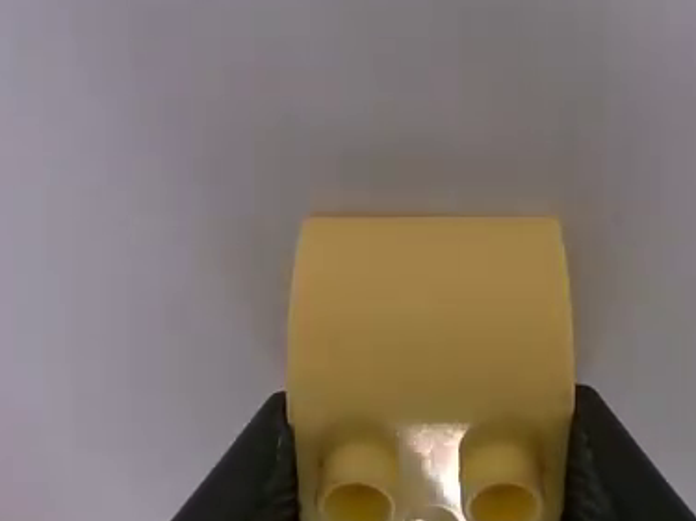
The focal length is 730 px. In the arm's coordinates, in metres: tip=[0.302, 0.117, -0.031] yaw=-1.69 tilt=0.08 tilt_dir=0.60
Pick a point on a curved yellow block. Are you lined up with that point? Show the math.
Curved yellow block: at (429, 325)
Spot straight below the gripper: (436, 431)
Offset right in the picture ≈ 0.000 m
Offset up in the picture ≈ 0.021 m
Picture right, in the arm's axes = (cos(yaw), sin(yaw)) = (cos(-1.69), sin(-1.69)) = (-0.119, -0.993)
Picture up, in the arm's axes = (-sin(yaw), cos(yaw)) = (0.993, -0.119)
Move = offset right × picture right + offset up × picture up = 0.000 × (-0.119, -0.993) + 0.021 × (0.993, -0.119) = (0.021, -0.002) m
New position = tip + move = (0.302, 0.117) + (0.021, -0.002) = (0.323, 0.115) m
Distance to move = √(0.021² + (-0.002)²) = 0.021 m
Lined up (within 0.02 m)? 0.021 ≥ 0.02, so no
